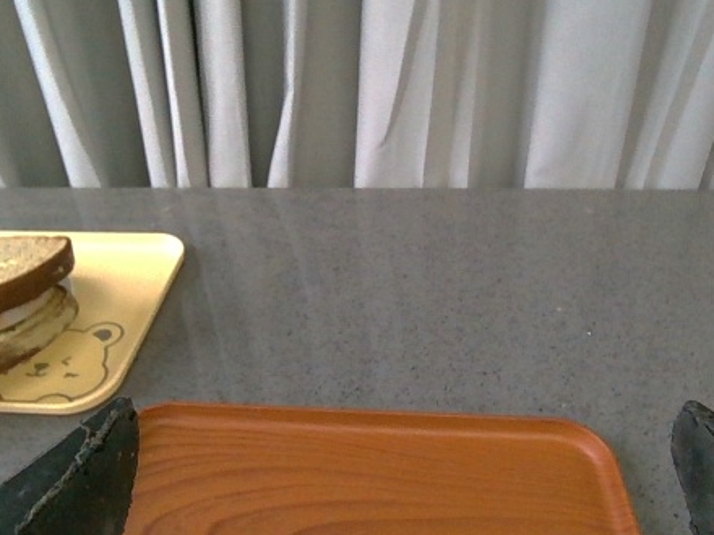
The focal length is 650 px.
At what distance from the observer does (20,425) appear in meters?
0.423

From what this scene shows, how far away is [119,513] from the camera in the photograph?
3.57 inches

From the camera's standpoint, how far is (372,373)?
457 millimetres

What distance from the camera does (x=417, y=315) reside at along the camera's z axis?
0.512 metres

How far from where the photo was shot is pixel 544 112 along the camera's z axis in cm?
64.8

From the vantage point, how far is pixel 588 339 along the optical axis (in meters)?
0.483

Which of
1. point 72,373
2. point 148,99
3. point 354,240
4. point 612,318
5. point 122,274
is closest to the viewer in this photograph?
point 72,373

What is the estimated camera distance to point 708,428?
0.091m

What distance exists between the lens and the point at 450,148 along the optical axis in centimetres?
68.1

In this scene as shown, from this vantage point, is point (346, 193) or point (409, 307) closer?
point (409, 307)

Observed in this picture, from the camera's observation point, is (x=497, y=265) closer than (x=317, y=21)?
Yes

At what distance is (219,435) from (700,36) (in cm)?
53.6

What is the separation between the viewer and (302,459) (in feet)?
1.281

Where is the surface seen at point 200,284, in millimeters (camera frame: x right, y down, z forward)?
(-135, 15, 555)

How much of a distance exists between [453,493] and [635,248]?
33.1cm

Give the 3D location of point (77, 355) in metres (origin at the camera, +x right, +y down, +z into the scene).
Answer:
(-0.207, 0.066, 0.475)

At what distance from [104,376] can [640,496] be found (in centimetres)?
35.6

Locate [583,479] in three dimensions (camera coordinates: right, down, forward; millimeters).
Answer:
(132, 124, 375)

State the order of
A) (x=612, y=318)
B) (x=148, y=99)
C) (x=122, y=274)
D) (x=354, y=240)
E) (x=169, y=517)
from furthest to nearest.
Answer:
(x=148, y=99) > (x=354, y=240) > (x=122, y=274) > (x=612, y=318) > (x=169, y=517)

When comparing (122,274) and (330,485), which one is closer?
(330,485)

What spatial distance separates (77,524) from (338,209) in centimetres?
58.7

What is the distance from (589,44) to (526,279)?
0.757 ft

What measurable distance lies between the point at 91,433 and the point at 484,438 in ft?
1.138
